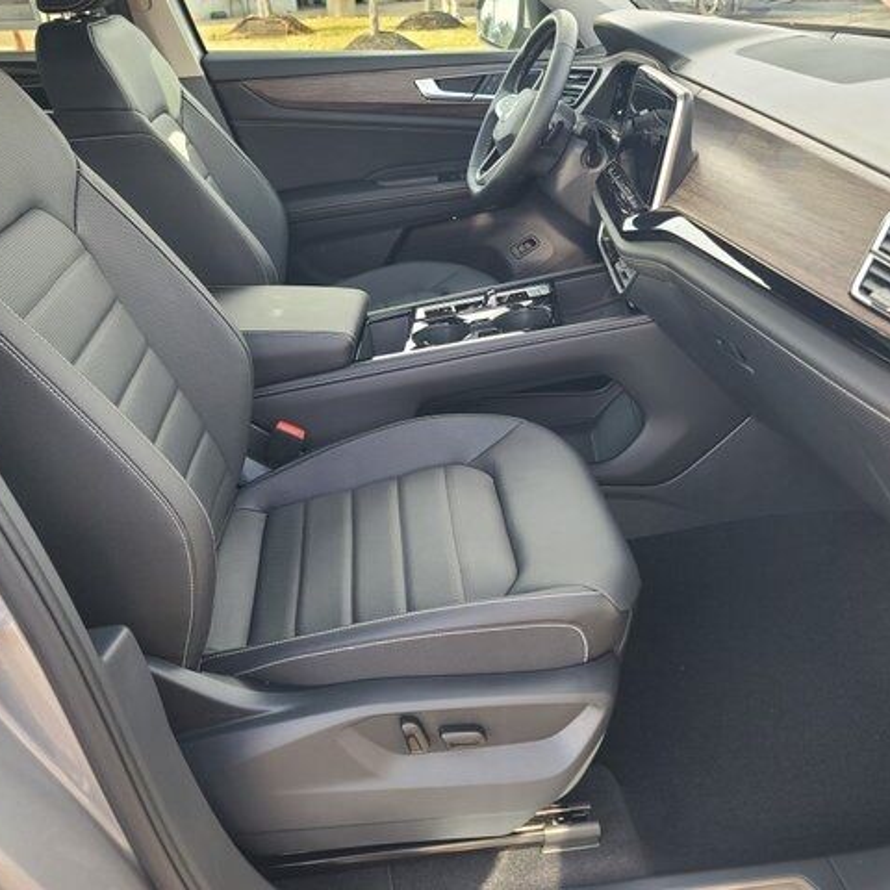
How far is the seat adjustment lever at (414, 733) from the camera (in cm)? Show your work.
Endpoints: (408, 716), (421, 753)
Physical size ~ 4.8 cm
Size in the image = sqrt((421 - 408)**2 + (753 - 716)**2) = 39 px
Focal length ~ 860 px
Depth = focal length * physical size / size in the image = 860 * 4.8 / 39 = 105.8 cm
